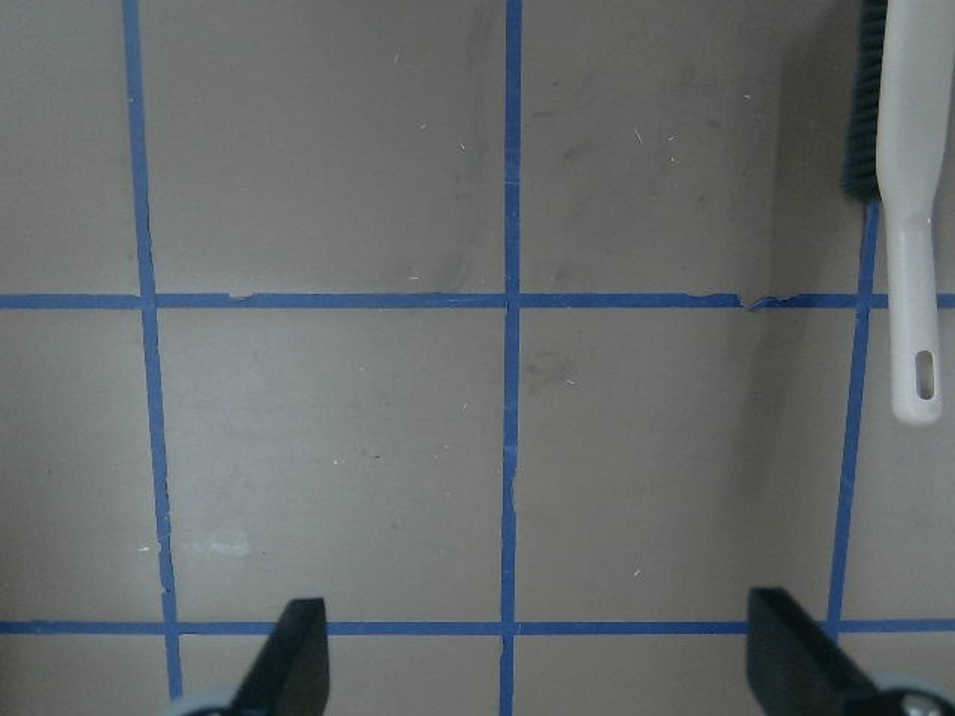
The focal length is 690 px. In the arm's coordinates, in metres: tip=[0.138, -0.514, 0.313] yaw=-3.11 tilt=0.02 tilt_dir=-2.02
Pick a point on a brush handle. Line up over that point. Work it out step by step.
Brush handle: pixel (919, 26)
Where the gripper would land: (497, 404)
Error right in the image ≈ 0.240 m
Error up in the image ≈ 0.219 m
Image right, in the arm's axes = (cos(yaw), sin(yaw)) = (cos(-3.11), sin(-3.11)) = (-1.000, -0.032)
Image up, in the arm's axes = (-sin(yaw), cos(yaw)) = (0.032, -1.000)
Move = error right · image right + error up · image up = 0.240 · (-1.000, -0.032) + 0.219 · (0.032, -1.000) = (-0.233, -0.227) m
New position = tip + move = (0.138, -0.514) + (-0.233, -0.227) = (-0.095, -0.741) m
Length of the move = √((-0.233)² + (-0.227)²) = 0.325 m
Lined up to begin with (within 0.02 m)? 0.325 ≥ 0.02, so no
